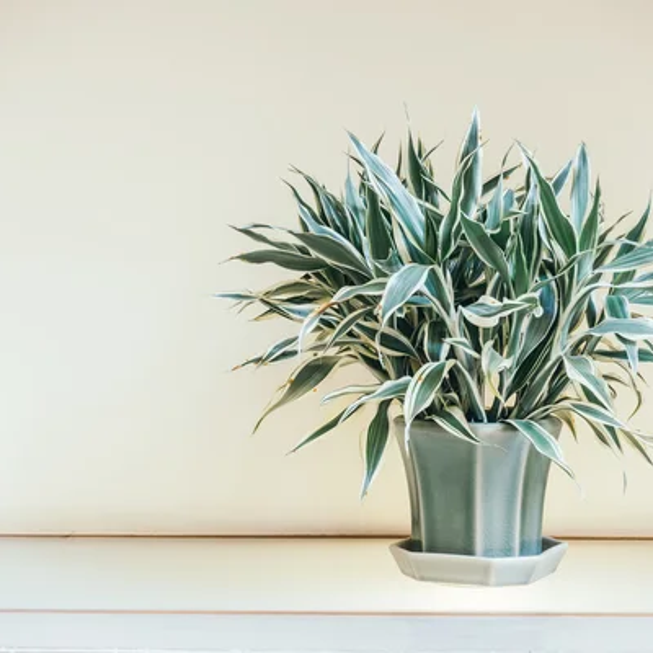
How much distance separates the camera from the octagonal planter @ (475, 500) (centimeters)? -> About 145.9 cm
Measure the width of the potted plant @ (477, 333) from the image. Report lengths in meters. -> About 0.441 m
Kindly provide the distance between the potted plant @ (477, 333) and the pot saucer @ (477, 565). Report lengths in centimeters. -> About 23.8 cm
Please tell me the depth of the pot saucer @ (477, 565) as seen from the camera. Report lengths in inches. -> About 57.3 in
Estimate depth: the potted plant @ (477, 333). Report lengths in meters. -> About 1.466 m
